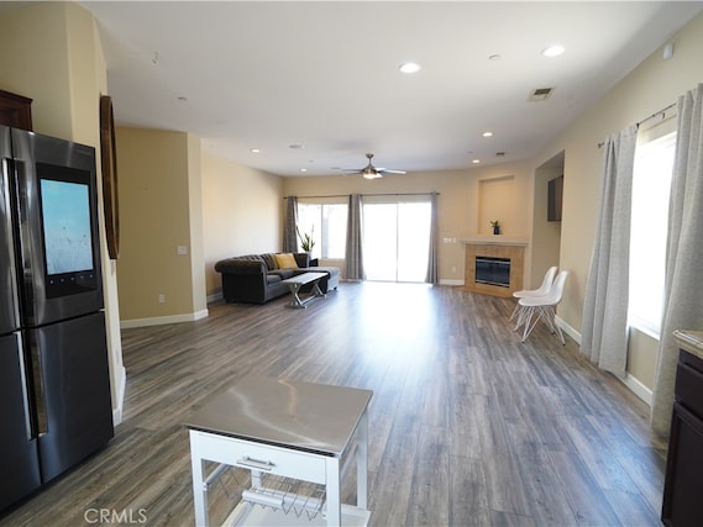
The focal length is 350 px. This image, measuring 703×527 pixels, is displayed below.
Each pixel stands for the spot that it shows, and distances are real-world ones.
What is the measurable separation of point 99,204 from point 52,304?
899 millimetres

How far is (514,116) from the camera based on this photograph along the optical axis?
14.7 feet

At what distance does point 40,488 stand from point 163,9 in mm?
2860

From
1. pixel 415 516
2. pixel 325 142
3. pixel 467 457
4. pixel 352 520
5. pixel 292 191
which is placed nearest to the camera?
pixel 352 520

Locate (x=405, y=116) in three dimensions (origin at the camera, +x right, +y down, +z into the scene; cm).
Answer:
(66, -181, 439)

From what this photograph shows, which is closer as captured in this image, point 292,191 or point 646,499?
point 646,499

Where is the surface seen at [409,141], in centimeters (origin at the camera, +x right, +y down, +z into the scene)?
(91, -194, 565)

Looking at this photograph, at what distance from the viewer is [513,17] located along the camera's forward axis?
93.5 inches

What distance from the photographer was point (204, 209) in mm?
6430

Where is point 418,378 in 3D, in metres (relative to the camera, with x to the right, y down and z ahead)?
(0.61, 1.07, 3.33)

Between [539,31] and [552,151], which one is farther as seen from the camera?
[552,151]

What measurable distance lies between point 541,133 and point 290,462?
228 inches

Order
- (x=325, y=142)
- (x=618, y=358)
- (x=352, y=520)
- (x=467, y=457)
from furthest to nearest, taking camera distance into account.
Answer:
(x=325, y=142) → (x=618, y=358) → (x=467, y=457) → (x=352, y=520)

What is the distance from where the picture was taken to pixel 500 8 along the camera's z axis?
2.26 meters

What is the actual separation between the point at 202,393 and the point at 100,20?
2.84 metres

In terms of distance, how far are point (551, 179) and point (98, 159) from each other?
6739mm

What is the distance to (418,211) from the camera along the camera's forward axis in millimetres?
9000

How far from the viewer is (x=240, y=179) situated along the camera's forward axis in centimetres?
755

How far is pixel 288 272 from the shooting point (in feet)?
24.1

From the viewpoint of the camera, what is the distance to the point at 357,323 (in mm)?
5231

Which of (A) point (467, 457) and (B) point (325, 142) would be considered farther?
(B) point (325, 142)

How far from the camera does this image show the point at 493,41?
8.74 feet

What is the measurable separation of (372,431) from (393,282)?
22.4 ft
